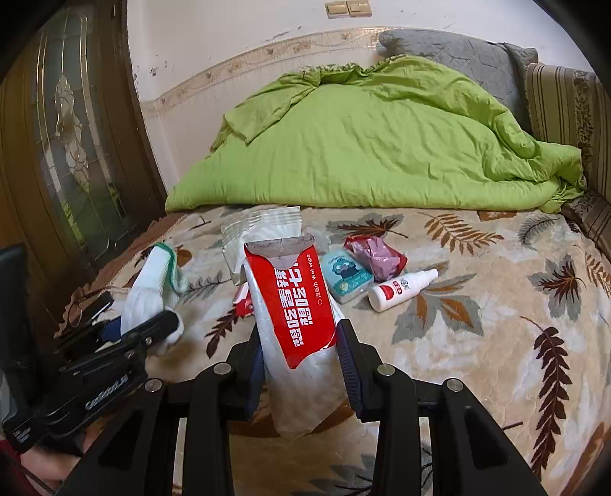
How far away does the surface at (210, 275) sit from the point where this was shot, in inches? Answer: 14.3 in
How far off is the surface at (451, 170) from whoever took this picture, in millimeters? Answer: 444 mm
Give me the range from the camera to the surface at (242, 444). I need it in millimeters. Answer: 147 mm
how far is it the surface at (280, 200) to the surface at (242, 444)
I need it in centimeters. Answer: 49.1 cm
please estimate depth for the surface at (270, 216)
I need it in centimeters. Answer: 13.5 cm
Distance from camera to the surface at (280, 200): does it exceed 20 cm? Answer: yes
